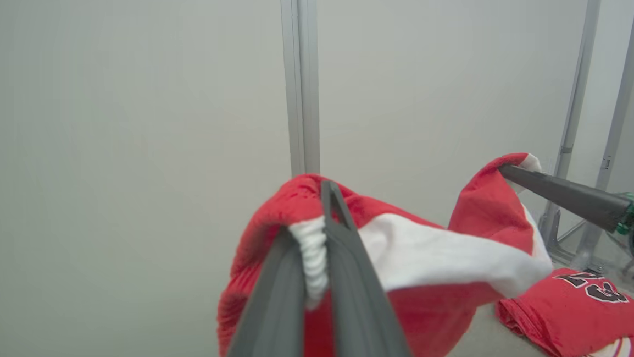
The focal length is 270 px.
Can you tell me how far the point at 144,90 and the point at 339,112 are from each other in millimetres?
314

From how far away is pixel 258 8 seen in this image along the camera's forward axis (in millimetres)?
403

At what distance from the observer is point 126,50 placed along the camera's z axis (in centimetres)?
35.0

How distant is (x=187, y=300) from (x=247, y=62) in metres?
0.42

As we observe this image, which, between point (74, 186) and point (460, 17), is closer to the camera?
point (74, 186)

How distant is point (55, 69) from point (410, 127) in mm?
597

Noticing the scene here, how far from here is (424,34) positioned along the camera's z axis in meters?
0.53

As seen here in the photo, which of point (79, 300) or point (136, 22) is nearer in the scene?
point (136, 22)

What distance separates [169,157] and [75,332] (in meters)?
0.32

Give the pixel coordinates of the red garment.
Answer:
(456, 223)

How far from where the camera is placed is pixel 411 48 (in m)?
0.53

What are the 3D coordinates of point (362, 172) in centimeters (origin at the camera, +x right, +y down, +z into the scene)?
(9.8, -1.2, 56.4)

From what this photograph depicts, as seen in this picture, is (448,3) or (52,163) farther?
(448,3)

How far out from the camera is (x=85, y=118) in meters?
0.35

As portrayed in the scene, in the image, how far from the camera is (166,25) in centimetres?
36.0

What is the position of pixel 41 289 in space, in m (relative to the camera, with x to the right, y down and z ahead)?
(-0.403, 0.162, 0.386)

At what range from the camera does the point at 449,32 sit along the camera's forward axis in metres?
0.55

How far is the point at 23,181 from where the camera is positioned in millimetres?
345
